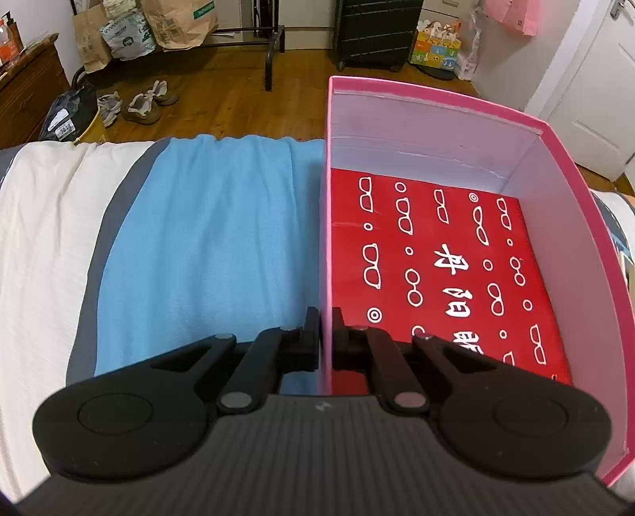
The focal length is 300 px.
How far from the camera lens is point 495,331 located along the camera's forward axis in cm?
19.5

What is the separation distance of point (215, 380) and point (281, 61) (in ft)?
4.937

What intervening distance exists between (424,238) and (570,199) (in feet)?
0.461

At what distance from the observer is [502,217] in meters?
0.250

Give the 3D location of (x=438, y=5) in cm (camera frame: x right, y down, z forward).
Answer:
(61.7, -125.4, 105.9)

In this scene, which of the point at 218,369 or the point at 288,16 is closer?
the point at 218,369

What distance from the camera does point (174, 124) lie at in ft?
3.155

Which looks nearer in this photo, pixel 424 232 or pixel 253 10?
pixel 424 232

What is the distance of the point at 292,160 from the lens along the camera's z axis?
30.8cm

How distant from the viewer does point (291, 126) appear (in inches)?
39.24

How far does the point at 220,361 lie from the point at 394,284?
0.157m

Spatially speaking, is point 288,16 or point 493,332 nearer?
point 493,332

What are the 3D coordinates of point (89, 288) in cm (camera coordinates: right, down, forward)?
(-21.8, 3.9, 21.6)

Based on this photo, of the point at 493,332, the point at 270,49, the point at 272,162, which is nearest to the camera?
the point at 493,332

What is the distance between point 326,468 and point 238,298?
19.7cm

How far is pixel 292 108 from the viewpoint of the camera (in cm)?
105.0

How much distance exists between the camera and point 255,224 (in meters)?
0.262

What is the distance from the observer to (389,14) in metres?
0.969

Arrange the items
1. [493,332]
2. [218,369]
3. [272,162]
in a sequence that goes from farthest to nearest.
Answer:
[272,162] > [493,332] > [218,369]

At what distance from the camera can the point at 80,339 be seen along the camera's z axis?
19.3cm

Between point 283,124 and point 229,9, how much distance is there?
82.4 centimetres

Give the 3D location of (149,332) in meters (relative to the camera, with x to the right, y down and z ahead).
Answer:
(-0.139, 0.069, 0.206)

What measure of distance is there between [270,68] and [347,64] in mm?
437
